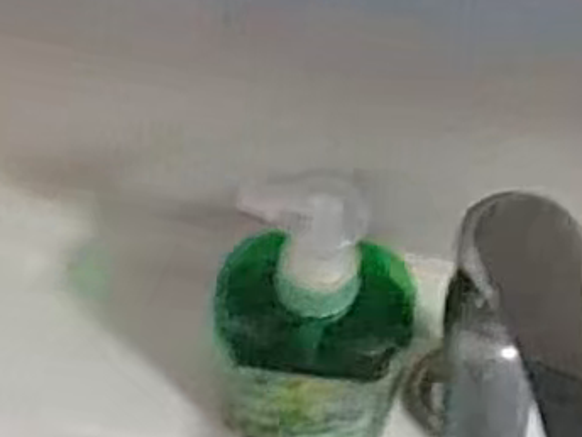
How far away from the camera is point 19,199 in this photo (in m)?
0.592

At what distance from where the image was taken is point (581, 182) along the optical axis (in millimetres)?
549

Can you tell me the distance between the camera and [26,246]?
0.593 metres

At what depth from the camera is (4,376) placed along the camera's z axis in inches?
23.12
